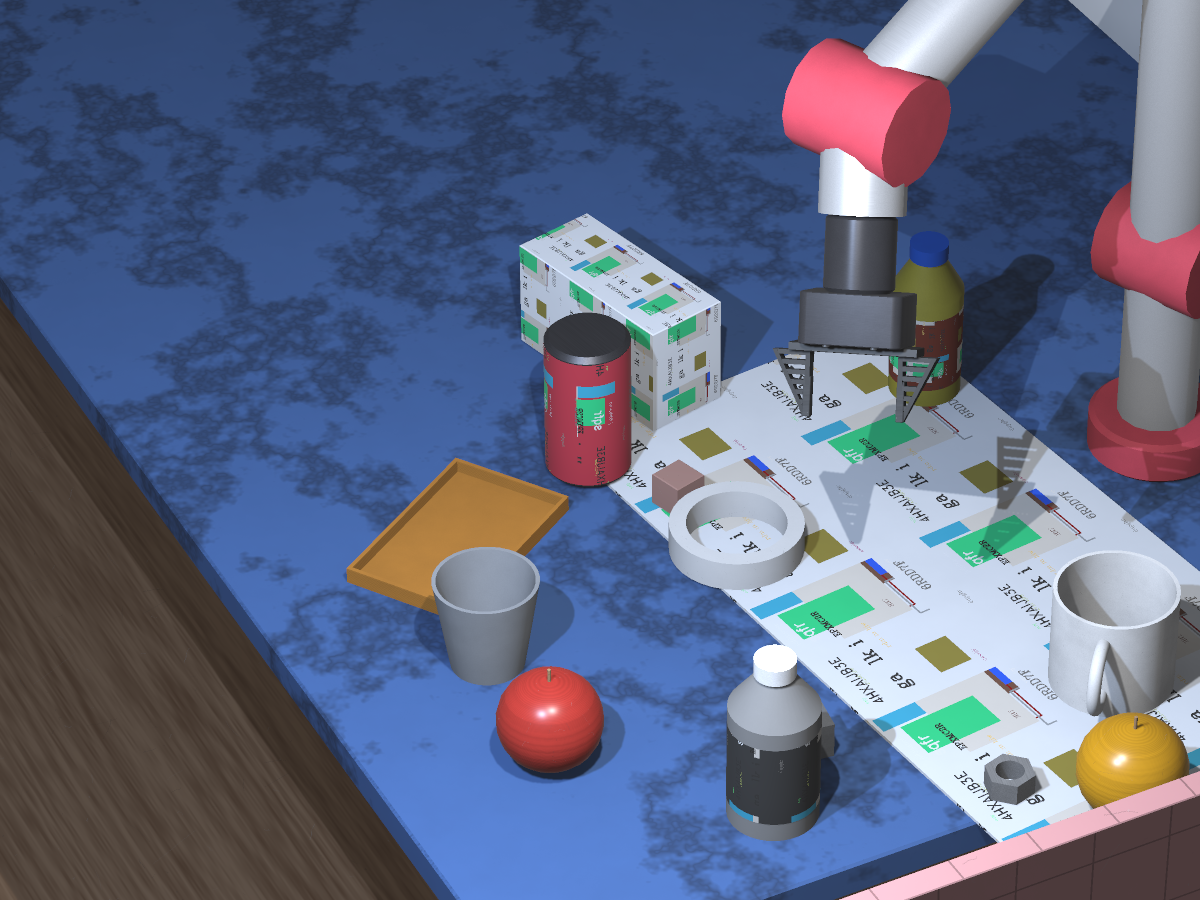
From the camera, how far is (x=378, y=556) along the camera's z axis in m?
3.763

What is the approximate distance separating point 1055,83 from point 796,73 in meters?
0.872

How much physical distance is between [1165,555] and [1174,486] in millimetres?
89

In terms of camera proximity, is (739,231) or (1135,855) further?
(739,231)

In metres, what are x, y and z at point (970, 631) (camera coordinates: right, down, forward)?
(0.271, 0.133, 3.688)

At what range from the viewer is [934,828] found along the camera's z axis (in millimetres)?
3517

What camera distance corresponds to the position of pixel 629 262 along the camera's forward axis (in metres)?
3.909

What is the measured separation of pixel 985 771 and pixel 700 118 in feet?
2.908

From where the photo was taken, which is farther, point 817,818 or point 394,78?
point 394,78

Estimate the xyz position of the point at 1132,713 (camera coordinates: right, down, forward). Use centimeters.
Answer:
(37.1, 18.3, 350.6)

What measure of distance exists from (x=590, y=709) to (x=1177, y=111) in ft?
2.017

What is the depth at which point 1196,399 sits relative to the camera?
383.8 cm

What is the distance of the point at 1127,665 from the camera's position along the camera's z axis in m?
3.579

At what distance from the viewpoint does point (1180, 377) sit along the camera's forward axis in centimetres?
380.1

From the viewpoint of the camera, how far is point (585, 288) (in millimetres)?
3882

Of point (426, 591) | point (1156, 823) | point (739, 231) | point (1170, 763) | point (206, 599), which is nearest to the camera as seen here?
point (1156, 823)

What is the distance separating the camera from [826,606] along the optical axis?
3.712m
